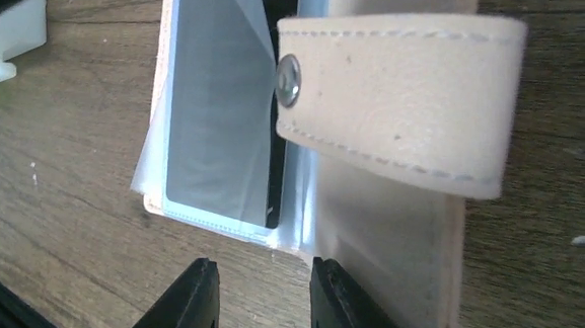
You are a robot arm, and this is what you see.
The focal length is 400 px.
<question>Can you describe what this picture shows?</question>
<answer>A cream stitched case or wallet with a snap-fastened flap lies open on a dark wood surface, with a grey panel inside it and dark gripper fingertips at the bottom edge.</answer>
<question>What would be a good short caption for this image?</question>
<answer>Gripper near an open cream case</answer>
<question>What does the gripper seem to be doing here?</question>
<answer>Handling an open case or wallet</answer>
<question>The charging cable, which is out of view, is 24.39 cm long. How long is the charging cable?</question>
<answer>The charging cable is 24.39 cm long.</answer>
<question>Quick one: is the strap at (403, 105) under 5 cm wide? Reply YES or NO.</question>
<answer>YES</answer>
